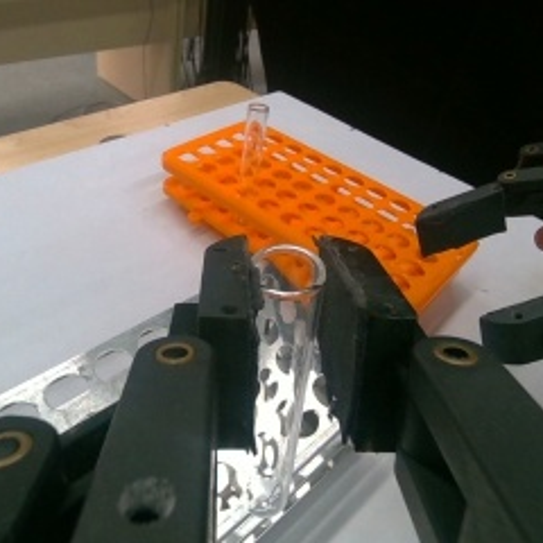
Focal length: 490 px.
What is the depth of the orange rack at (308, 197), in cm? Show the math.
Real span ~ 24.4 cm
Edges: (175, 147), (448, 278)
Apparent span = sqrt((448 - 175)**2 + (278 - 147)**2) = 303 px
Distance from the camera = focal length * real span / apparent span = 490 * 24.4 / 303 = 39.5 cm
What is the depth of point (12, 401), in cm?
20.1
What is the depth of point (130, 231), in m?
0.411
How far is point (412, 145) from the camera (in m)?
1.158
